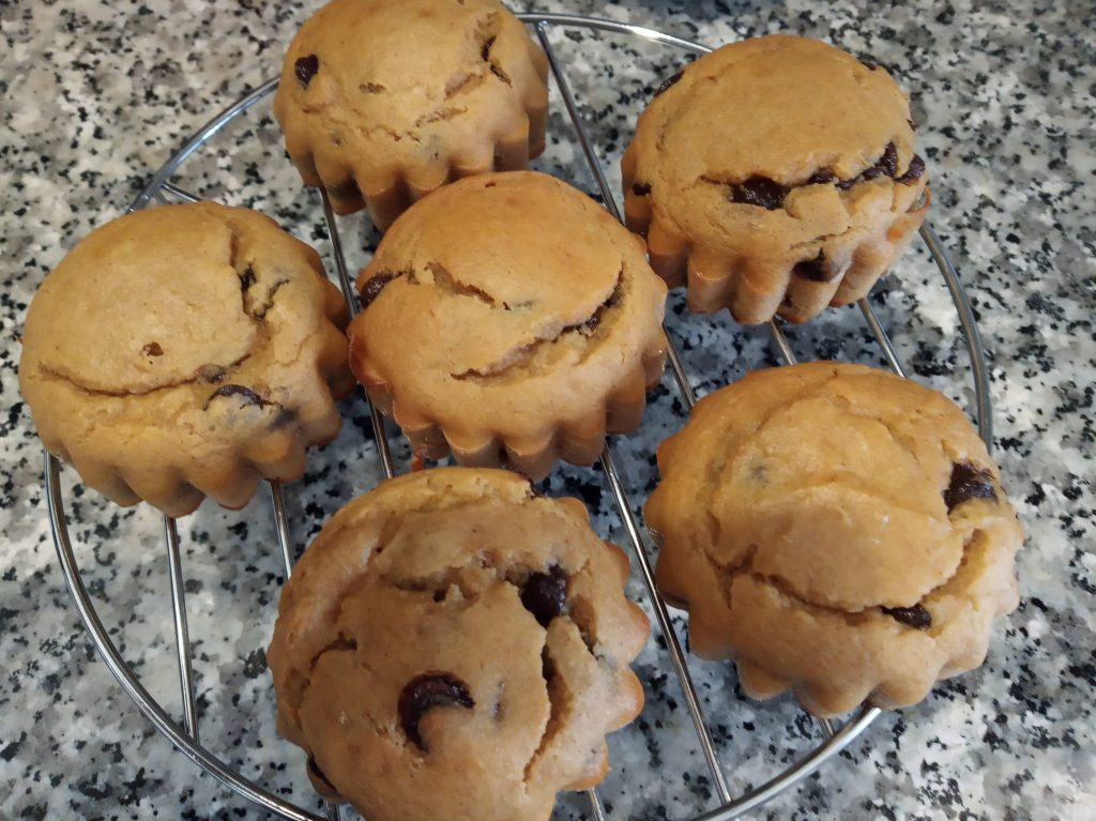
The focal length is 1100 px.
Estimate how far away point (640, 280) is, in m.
0.246
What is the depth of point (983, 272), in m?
0.298
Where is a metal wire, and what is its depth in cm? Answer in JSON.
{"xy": [181, 626], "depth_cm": 24.7}
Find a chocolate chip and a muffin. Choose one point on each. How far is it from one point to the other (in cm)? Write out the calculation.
Chocolate chip: at (429, 699), depth ≈ 19.7 cm
Muffin: at (833, 534), depth ≈ 21.4 cm
Difference in the image plane ≈ 8.1 cm
Depth difference = 21.4 - 19.7 = 1.7 cm
Straight-line distance = √(difference in the image plane² + depth difference²) = √(8.1² + 1.7²) = 8.3 cm
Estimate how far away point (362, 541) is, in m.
0.217
